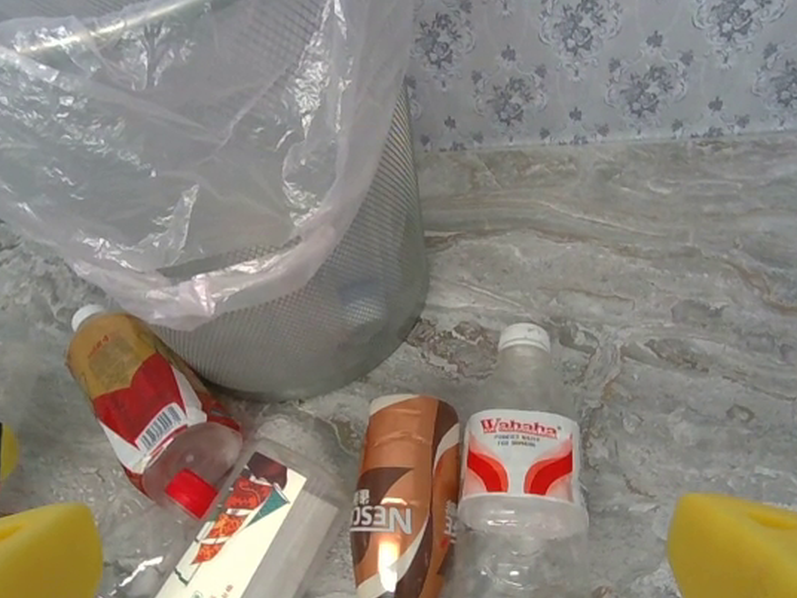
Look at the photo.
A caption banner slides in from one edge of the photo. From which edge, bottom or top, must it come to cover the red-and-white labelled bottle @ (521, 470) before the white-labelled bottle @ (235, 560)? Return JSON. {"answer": "top"}
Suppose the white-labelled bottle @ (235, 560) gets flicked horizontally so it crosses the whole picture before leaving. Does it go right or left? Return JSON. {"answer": "right"}
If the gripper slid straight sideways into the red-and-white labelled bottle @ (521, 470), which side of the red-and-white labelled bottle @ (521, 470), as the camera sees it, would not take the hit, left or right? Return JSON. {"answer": "right"}
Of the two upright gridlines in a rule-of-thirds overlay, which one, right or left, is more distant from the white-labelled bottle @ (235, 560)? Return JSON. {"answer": "right"}
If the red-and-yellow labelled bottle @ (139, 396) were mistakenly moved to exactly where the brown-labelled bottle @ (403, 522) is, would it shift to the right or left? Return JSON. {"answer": "right"}
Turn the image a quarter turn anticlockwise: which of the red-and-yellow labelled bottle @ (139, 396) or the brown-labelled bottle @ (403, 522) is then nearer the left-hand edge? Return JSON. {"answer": "the red-and-yellow labelled bottle"}
